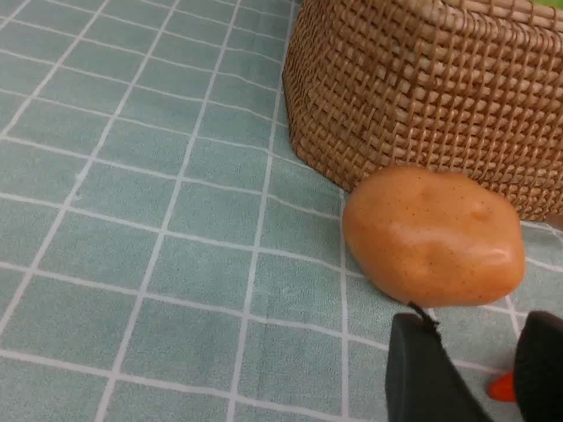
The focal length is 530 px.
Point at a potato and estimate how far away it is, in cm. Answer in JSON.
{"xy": [433, 237], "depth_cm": 23.2}
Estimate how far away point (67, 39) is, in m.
0.360
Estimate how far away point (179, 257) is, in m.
0.255
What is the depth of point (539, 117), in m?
0.284
